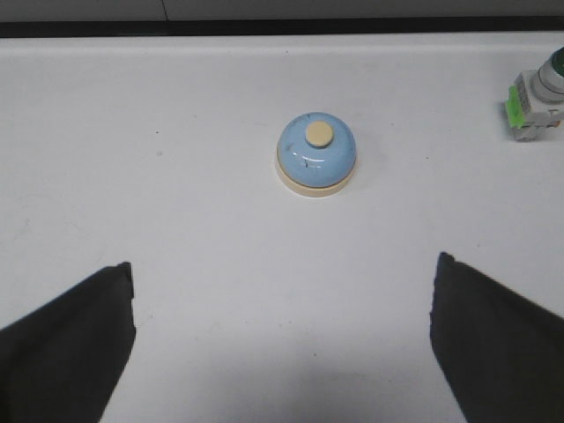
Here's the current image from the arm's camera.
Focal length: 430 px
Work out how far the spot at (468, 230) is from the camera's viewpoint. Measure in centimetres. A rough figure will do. 33 cm
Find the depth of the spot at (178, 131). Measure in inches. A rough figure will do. 14 in
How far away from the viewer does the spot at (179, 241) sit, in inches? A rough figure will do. 13 in
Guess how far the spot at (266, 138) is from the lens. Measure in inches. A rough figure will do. 14 in
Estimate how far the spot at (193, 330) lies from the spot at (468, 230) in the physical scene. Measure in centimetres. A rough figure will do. 21 cm
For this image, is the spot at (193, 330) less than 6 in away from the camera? no
